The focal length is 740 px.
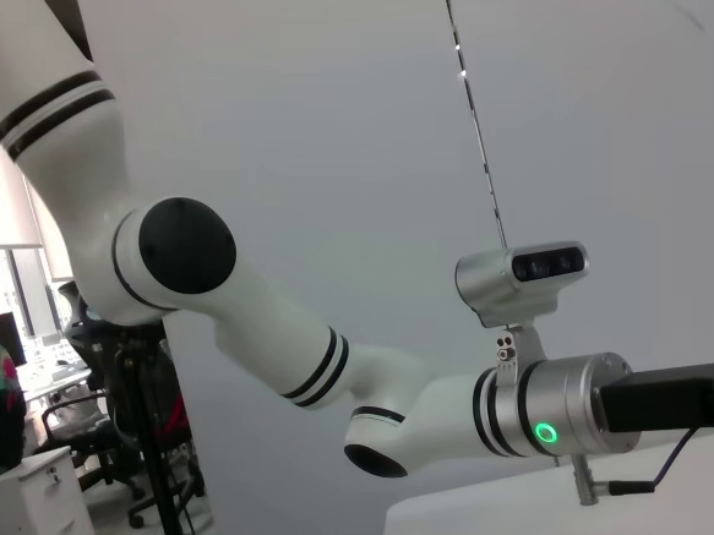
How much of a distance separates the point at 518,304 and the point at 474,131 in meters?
0.349

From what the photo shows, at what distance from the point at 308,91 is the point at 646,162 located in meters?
0.370

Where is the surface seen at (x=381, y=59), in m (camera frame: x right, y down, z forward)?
(0.027, -0.226, 0.812)

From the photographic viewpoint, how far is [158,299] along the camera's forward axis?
1.484 ft

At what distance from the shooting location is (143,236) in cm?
44.1

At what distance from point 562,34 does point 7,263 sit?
4.436 metres

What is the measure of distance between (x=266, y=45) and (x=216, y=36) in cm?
5.8

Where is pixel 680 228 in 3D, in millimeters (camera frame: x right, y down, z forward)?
(341, -41, 786)

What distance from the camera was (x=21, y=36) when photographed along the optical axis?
0.417m

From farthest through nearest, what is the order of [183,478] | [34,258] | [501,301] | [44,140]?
[34,258], [183,478], [501,301], [44,140]

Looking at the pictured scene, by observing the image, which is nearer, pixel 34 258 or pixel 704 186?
pixel 704 186

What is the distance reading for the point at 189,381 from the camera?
33.54 inches

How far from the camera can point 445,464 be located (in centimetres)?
81.9

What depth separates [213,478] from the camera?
85.4 centimetres

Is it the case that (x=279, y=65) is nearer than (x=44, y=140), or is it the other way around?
(x=44, y=140)

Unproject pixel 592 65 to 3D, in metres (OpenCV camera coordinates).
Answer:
(0.247, -0.213, 0.786)

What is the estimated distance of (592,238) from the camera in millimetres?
797

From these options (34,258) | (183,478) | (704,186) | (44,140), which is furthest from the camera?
(34,258)

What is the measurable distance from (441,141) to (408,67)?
87 millimetres

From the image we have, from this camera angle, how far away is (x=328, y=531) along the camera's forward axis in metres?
0.839

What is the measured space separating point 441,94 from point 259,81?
0.202 meters

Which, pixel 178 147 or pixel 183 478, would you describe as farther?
pixel 183 478

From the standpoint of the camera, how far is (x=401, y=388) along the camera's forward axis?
54.2 centimetres
